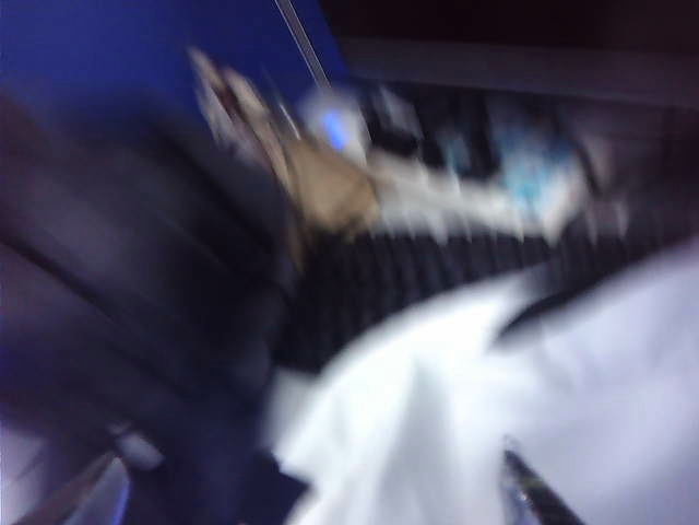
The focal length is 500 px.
### Tell me how far it is between the point at column 206, row 353 and the point at column 360, row 288. (in cm)
Estimated: 12.3 centimeters.

### Tell which is farther away: the point at column 206, row 353 or the point at column 294, row 188.
That's the point at column 294, row 188.

### Compute the depth of the point at column 360, row 288 in camera coordinates. (in cm)
About 38.6 centimeters.

### Which one is more in the foreground, the point at column 552, row 123 or the point at column 536, row 50?
I'd say the point at column 536, row 50.

### Tell me how far into the scene the point at column 433, row 448 sits, measured from the camera. (in cm)
About 25.9 centimeters from the camera.

### Under 20 centimeters from the camera, the point at column 331, row 187? Return a boolean.
false

